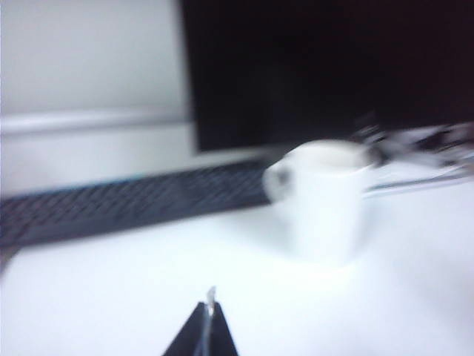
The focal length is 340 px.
- How far must the fingertips go to be at the keyboard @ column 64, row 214?
- 39.1 centimeters
- teleop check: sideways distance from claw to the cup?
- right by 7.8 centimeters
- Please estimate how far the cup lies ahead of the gripper tips along its pointing axis.
- 21.7 centimeters
